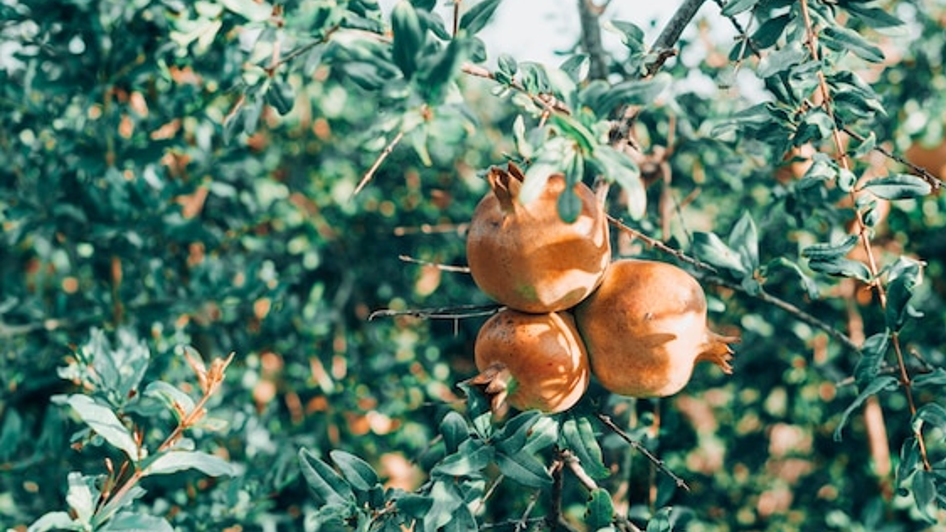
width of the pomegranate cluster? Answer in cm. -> about 15.1 centimetres
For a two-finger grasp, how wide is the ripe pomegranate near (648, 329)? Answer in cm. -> about 8.0 centimetres
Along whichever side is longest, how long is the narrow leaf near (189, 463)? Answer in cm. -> about 4.8 centimetres
